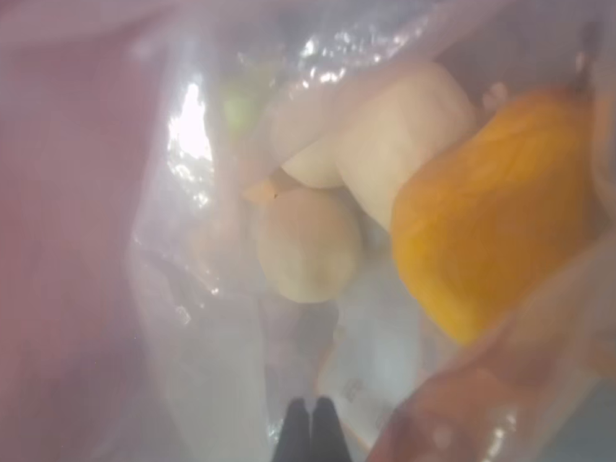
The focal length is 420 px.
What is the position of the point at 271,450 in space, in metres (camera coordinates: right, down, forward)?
(-0.035, 0.197, 0.427)

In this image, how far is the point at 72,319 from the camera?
59.2 cm

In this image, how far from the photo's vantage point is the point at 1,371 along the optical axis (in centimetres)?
55.4

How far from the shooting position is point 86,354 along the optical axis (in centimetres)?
59.9

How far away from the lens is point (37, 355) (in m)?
0.572

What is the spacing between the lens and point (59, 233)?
586mm

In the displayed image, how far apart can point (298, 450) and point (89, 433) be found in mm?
636

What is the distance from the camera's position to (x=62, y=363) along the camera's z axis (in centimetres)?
58.6

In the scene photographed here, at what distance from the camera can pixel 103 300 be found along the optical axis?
0.608 metres

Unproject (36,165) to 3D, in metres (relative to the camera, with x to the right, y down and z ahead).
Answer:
(-0.377, -0.087, 0.574)

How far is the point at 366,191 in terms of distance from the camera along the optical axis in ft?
0.650

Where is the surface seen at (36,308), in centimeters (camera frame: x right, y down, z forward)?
(-36.3, 9.4, 57.2)

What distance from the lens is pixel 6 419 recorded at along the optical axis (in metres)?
0.556
